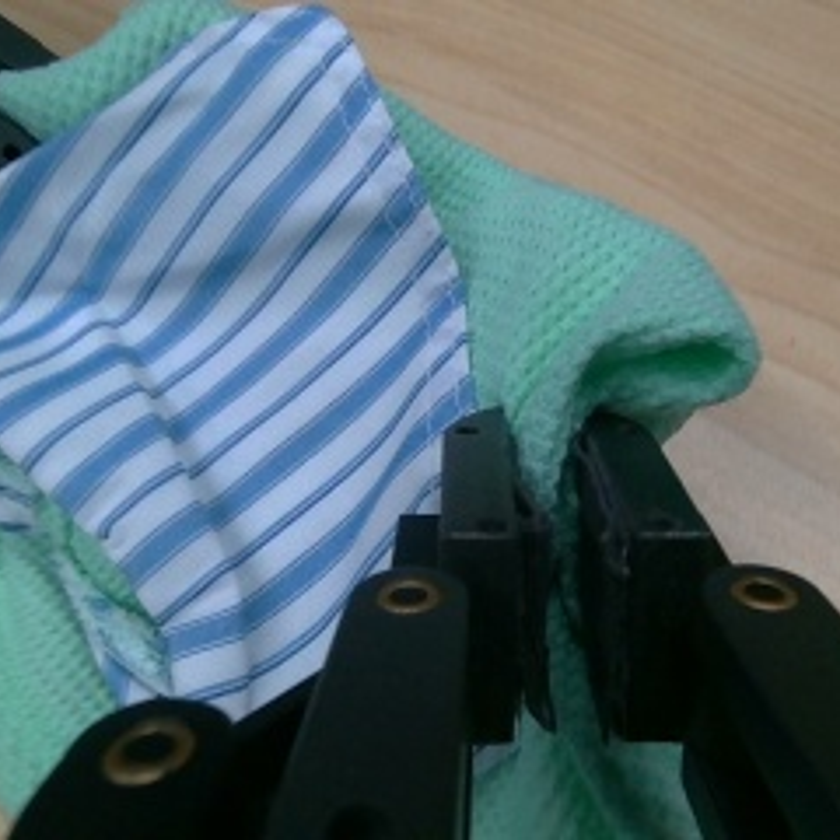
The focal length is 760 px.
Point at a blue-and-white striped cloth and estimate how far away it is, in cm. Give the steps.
Pixel: (152, 344)
Edges: (4, 526), (436, 229)
Size in pixels = sqrt((436 - 4)**2 + (526 - 229)**2) = 524 px
Real size ~ 8.0 cm
Depth = focal length * real size / size in pixels = 760 * 8.0 / 524 = 11.6 cm
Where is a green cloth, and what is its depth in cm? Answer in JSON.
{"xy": [610, 327], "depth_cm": 9.2}
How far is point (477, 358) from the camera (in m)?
0.11
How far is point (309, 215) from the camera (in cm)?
10.9
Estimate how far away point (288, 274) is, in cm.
11.5
